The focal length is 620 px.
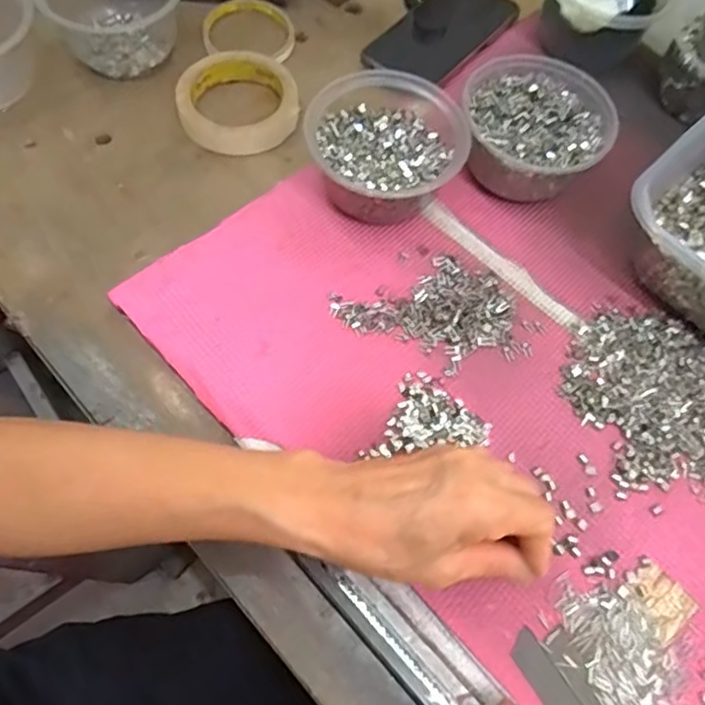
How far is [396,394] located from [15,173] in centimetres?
34.1

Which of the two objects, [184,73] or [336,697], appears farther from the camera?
[184,73]

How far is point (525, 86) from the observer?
19.13 inches

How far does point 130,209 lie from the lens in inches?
18.39

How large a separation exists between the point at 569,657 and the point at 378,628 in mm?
111

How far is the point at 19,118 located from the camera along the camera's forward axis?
506 mm

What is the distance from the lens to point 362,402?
0.403m

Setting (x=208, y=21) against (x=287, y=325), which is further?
(x=208, y=21)

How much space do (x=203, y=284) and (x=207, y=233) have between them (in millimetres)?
46

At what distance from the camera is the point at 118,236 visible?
457 millimetres

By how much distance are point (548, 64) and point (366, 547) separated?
1.330 ft

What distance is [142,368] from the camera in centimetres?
41.5

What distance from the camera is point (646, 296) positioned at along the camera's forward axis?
0.457 meters

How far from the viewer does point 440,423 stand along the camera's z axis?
0.400 meters

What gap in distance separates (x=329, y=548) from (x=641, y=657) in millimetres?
198

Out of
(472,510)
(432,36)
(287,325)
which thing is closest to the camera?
(472,510)

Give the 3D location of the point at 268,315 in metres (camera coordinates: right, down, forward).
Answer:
(-0.059, -0.026, 0.432)

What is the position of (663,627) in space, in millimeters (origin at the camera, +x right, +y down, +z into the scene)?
(180, 159, 357)

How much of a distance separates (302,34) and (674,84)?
33.3 cm

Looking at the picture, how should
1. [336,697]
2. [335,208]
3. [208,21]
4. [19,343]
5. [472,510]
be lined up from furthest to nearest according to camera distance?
[19,343] > [208,21] > [335,208] > [336,697] > [472,510]

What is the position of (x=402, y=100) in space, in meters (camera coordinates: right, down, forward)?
(0.038, -0.194, 0.476)

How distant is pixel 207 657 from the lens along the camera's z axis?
535 millimetres

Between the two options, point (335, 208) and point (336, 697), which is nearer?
point (336, 697)
